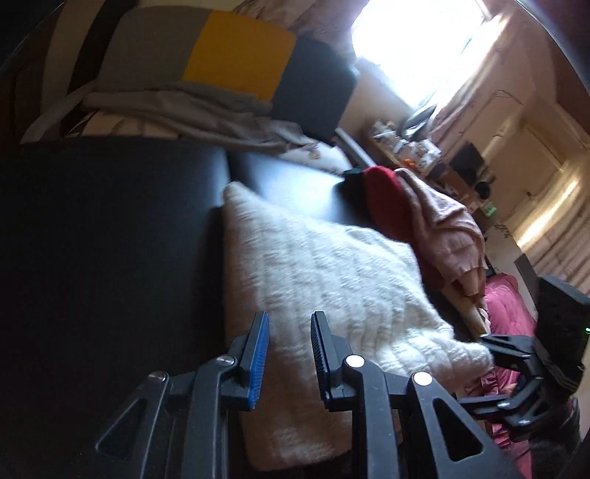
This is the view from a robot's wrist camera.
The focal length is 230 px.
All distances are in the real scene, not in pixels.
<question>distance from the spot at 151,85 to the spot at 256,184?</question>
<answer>roughly 0.723 meters</answer>
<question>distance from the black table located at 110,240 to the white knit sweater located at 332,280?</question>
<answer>roughly 0.237 meters</answer>
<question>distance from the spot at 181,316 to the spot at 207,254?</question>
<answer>roughly 0.082 meters</answer>
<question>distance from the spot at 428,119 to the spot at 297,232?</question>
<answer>roughly 1.729 meters</answer>
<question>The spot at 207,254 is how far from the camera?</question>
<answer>roughly 0.246 meters</answer>
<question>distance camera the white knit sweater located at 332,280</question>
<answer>roughly 0.174 meters</answer>
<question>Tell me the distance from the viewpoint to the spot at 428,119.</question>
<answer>roughly 1.223 meters</answer>
